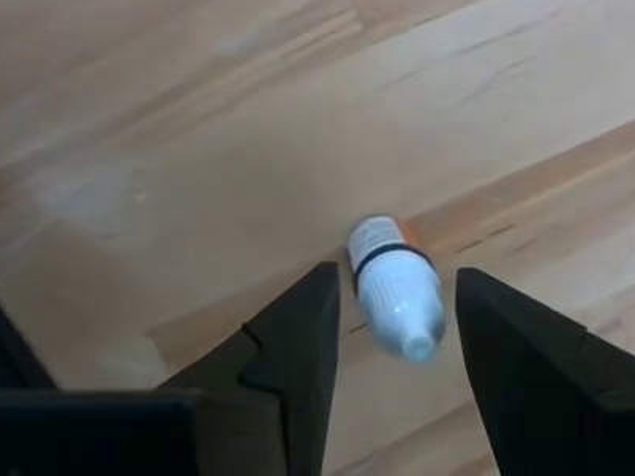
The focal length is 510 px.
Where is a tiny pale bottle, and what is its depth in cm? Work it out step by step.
Pixel: (395, 294)
Endpoints: (355, 297), (439, 280)
Apparent span = √((439 - 355)² + (297 - 280)²) = 86 px
Real span ≈ 1.7 cm
Distance = focal length · real span / apparent span = 510 · 1.7 / 86 = 10.1 cm
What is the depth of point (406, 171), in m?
0.130
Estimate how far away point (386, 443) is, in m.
0.154
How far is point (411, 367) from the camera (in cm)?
14.7
